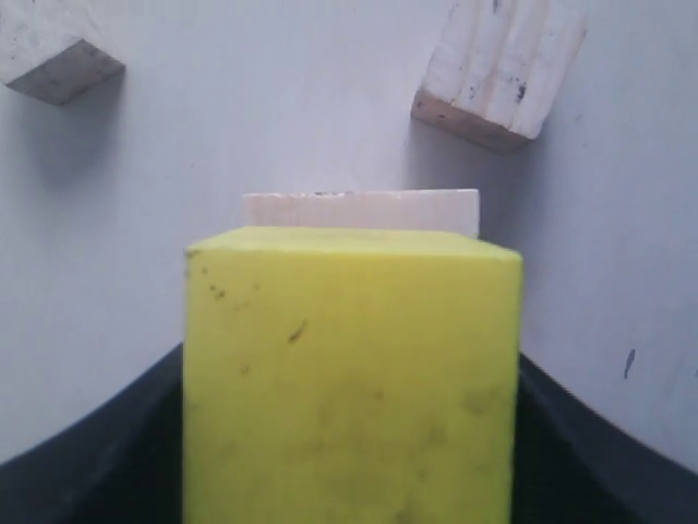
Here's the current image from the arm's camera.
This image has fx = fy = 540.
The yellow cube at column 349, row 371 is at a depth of 0.09 meters.
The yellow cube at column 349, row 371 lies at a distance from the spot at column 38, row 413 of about 0.24 meters.
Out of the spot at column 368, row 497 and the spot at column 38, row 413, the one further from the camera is the spot at column 38, row 413.
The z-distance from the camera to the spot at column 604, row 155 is 0.25 meters.
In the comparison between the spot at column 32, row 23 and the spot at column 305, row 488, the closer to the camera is the spot at column 305, row 488.
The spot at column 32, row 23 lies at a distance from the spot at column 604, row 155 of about 0.25 meters.
